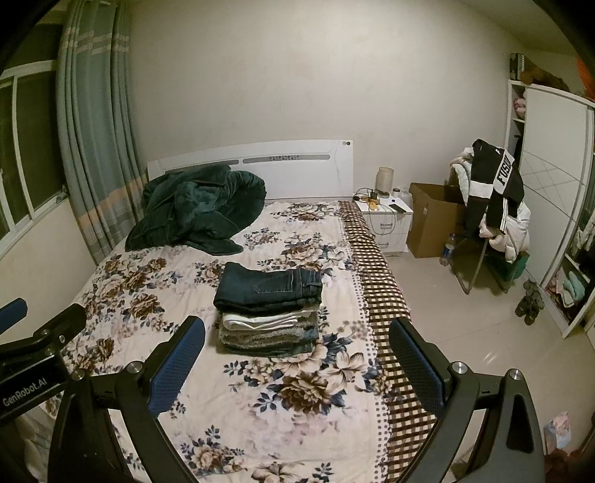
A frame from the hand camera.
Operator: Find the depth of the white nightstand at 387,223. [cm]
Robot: ~182.2 centimeters
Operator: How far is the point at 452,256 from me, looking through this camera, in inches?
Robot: ~73.9 inches
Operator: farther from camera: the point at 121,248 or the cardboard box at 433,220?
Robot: The cardboard box at 433,220
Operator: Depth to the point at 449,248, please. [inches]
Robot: ~70.9 inches
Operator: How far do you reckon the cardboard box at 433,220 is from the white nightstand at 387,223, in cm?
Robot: ~45.0 centimeters
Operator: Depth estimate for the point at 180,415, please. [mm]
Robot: ~500 millimeters
